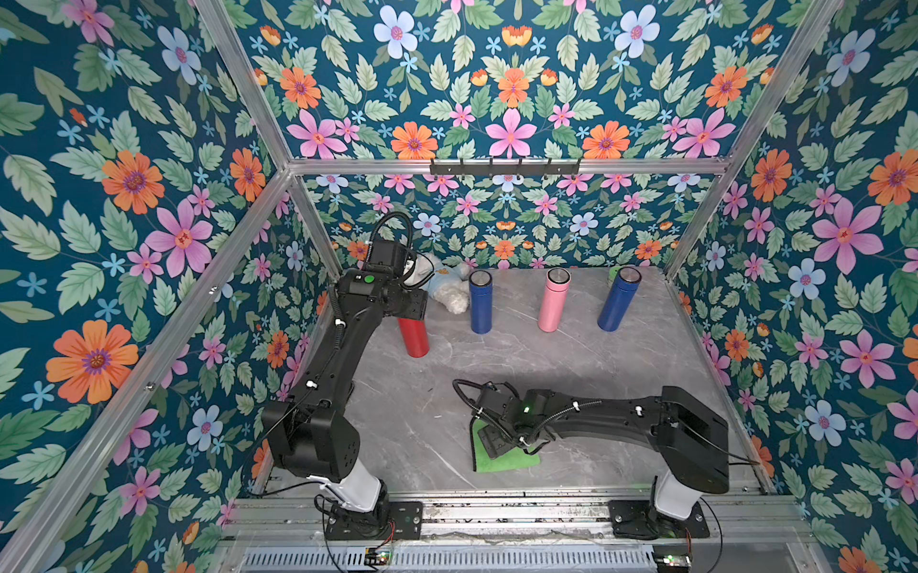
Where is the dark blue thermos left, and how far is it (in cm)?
(481, 297), 94.8 cm
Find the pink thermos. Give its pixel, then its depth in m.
(553, 297), 0.950 m
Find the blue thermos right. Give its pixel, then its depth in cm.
(620, 297), 97.7 cm
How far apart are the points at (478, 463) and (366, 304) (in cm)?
48.1
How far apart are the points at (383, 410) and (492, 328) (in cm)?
38.6
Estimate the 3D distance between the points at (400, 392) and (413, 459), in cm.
18.4
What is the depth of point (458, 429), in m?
0.883
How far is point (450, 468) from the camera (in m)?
0.826
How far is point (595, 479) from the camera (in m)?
0.812
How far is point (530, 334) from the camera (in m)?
1.062
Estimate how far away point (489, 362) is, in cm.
100.5
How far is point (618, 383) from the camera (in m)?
0.961
